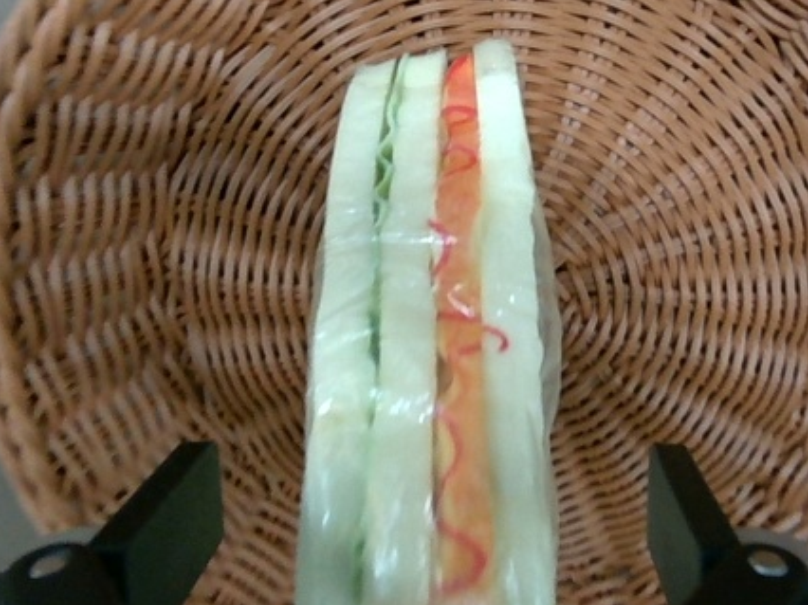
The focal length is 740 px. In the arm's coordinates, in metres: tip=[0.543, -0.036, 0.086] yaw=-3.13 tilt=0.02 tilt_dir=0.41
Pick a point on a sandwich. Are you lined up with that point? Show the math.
Sandwich: at (435, 384)
Going straight down, the gripper lands at: (439, 455)
Gap right in the image: about 0.001 m
Gap up in the image: about 0.022 m
Image right, in the arm's axes = (cos(yaw), sin(yaw)) = (cos(-3.13), sin(-3.13)) = (-1.000, -0.012)
Image up, in the arm's axes = (-sin(yaw), cos(yaw)) = (0.012, -1.000)
Move = gap right * image right + gap up * image up = 0.001 * (-1.000, -0.012) + 0.022 * (0.012, -1.000) = (-0.001, -0.022) m
Goal = tip + move = (0.543, -0.036) + (-0.001, -0.022) = (0.542, -0.058) m
Distance to move = sqrt((-0.001)^2 + (-0.022)^2) = 0.022 m
Lined up (within 0.02 m)? 0.022 >= 0.02, so no
